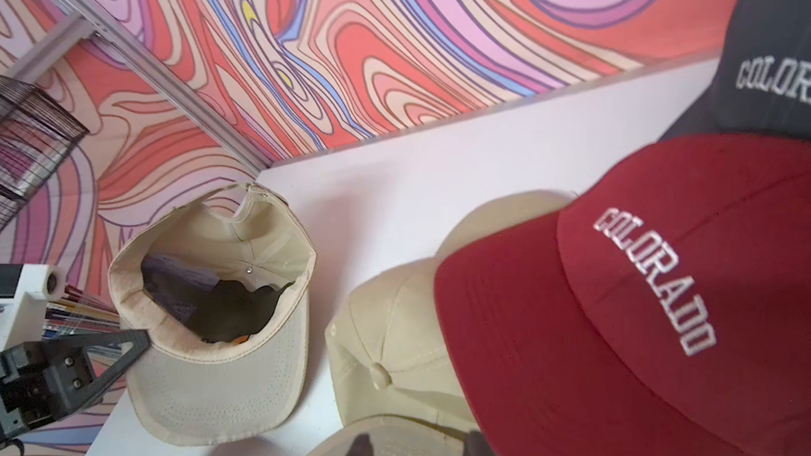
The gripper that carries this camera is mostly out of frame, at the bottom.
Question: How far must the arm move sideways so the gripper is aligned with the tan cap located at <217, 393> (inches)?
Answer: 8.3 in to the left

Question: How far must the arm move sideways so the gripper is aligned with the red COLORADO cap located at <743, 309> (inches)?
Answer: 5.6 in to the right

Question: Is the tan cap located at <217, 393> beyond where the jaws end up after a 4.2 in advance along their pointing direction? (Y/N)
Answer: Y

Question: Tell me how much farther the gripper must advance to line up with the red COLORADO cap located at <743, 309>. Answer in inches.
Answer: 3.0 in

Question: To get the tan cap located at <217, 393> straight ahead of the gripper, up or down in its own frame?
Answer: down

